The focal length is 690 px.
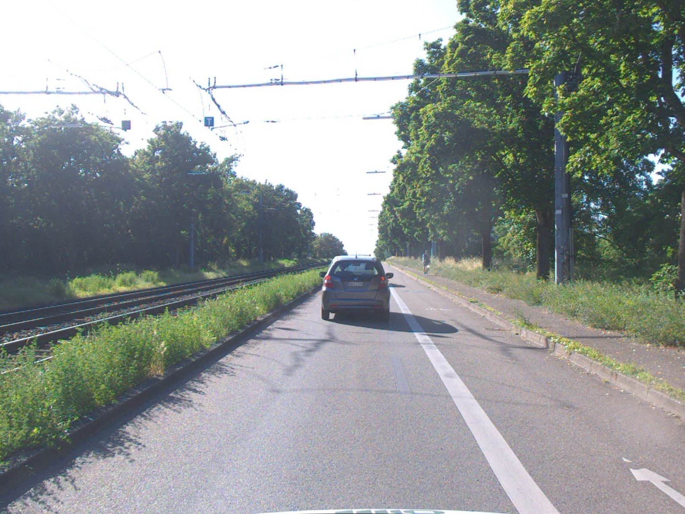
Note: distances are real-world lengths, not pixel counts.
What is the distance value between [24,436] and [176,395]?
294 centimetres

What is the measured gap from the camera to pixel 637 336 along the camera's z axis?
11.5 meters

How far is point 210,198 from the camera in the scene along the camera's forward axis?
66.2m

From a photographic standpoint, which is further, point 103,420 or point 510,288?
point 510,288

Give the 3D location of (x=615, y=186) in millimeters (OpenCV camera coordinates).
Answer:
(14147, -3486, 35574)

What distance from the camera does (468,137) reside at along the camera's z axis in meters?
24.3

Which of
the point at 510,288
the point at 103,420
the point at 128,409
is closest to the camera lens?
the point at 103,420

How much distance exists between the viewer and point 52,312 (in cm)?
2002

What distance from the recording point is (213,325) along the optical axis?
11774 mm

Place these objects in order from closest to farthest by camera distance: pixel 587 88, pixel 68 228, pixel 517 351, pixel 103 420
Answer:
pixel 103 420 < pixel 517 351 < pixel 587 88 < pixel 68 228

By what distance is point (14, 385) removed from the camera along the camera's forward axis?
5.97 meters

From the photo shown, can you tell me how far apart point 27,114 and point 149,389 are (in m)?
50.4

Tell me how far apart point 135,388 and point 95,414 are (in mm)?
1191

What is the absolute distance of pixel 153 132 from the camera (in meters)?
65.9

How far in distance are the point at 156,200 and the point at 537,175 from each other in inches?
1741

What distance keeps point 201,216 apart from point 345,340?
209 feet

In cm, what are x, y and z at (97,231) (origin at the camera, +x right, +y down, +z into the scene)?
(-1947, -197, 5519)

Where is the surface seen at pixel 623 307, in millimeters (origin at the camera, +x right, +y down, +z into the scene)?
(5853, 997, 14300)

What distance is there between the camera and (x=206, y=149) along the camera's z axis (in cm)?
6684

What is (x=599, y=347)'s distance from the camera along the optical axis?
1082 centimetres

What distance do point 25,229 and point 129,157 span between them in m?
17.0

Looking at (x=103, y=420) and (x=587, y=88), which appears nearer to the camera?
(x=103, y=420)

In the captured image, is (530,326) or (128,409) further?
(530,326)
